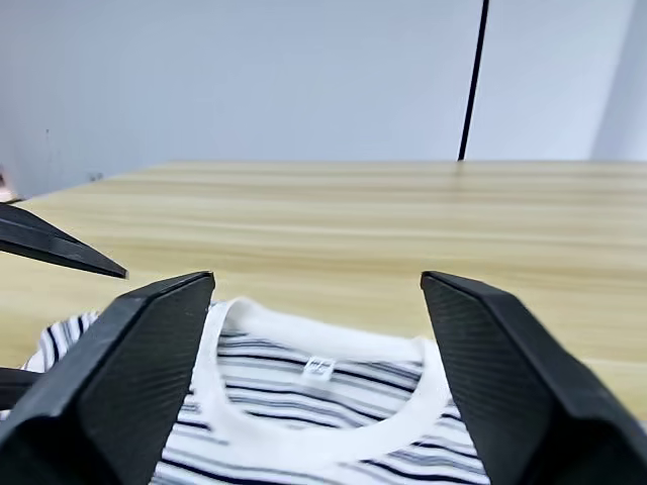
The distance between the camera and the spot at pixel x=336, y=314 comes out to 263 mm.
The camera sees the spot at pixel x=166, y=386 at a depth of 74 mm.
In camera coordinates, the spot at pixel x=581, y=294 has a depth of 272 mm.
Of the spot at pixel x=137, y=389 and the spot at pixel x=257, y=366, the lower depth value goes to the spot at pixel x=137, y=389.
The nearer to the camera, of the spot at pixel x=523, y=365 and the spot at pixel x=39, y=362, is the spot at pixel x=523, y=365.
